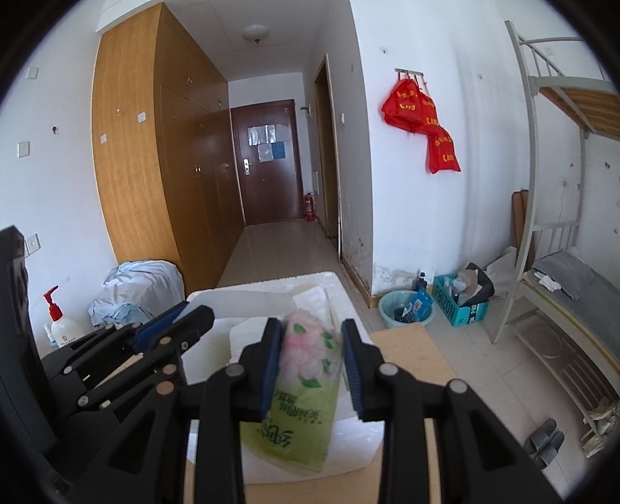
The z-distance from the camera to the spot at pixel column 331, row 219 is 274 centimetres.
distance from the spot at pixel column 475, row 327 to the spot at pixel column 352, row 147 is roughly 149 centimetres
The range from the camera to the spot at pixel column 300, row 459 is 8 centimetres.
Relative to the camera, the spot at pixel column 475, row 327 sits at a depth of 126 centimetres.
